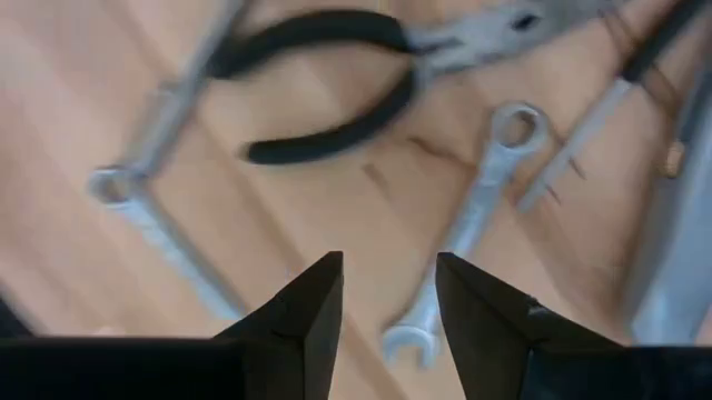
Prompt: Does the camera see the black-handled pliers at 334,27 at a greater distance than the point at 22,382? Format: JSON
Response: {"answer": true}

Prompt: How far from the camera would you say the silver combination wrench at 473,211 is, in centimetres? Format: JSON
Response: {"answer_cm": 15.3}

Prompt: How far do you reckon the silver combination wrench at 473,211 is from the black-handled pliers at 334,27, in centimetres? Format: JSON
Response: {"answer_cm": 9.3}

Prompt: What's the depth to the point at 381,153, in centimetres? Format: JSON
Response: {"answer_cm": 15.2}

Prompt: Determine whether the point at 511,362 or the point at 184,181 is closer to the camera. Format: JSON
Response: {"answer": "point at 511,362"}

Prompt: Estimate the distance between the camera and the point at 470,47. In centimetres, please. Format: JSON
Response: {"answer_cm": 13.3}

